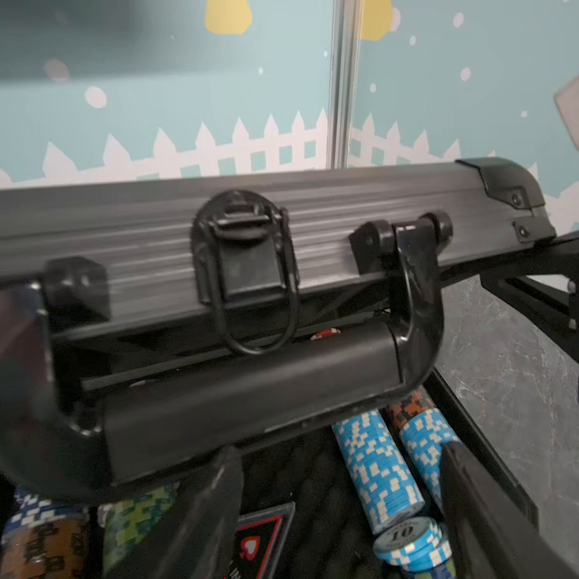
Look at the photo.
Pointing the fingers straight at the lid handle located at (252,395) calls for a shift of 2.5 cm to the left and 1.7 cm up.
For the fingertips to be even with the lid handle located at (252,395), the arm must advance 0.9 cm.
